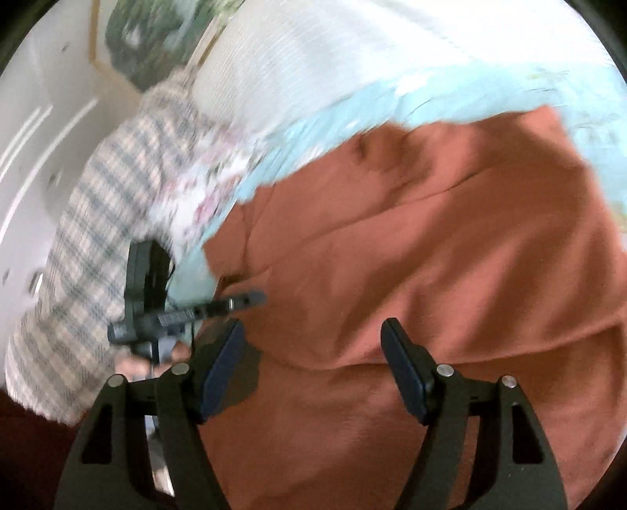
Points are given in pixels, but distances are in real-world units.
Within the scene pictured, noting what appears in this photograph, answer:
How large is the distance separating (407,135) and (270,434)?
307 mm

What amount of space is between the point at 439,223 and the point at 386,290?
0.069 metres

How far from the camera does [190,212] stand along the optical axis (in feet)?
2.004

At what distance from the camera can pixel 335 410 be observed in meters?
0.143

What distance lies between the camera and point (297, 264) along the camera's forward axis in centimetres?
25.9

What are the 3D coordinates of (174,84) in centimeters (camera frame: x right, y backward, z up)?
(-50.8, -62.1, 65.4)

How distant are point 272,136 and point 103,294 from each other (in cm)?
63.5

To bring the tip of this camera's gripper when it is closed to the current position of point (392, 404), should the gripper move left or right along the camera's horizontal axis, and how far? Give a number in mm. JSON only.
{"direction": "right", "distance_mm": 49}

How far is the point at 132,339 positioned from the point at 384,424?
217 millimetres

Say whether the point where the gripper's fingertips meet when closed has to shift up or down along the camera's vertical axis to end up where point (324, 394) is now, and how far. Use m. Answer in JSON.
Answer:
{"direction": "down", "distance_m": 0.063}

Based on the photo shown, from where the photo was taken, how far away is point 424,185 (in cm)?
19.0

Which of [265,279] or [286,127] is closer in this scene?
[265,279]

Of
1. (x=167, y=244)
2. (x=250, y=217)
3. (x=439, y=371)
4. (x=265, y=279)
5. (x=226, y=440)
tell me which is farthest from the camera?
(x=167, y=244)

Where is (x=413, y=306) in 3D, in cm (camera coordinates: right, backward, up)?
(7.2, -15.4, -3.3)

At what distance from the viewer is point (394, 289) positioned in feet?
0.563

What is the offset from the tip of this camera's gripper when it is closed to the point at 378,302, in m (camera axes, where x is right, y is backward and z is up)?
(0.051, -0.045, 0.004)

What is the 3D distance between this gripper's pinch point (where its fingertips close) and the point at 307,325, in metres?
0.080

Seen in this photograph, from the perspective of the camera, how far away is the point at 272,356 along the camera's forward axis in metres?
0.209

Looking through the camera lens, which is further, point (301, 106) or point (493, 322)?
point (301, 106)

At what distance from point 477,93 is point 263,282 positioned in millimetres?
370

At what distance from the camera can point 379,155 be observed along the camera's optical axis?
25.4 centimetres

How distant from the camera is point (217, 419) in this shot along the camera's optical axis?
0.637 ft

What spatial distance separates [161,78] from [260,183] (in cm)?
102.5

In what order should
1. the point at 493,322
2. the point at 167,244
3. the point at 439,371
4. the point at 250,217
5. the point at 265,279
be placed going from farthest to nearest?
the point at 167,244
the point at 250,217
the point at 265,279
the point at 493,322
the point at 439,371

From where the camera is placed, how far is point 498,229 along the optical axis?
0.131 metres

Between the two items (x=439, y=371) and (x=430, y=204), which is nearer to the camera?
(x=439, y=371)

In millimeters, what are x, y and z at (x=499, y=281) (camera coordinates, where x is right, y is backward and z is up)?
(118, -115, -14)
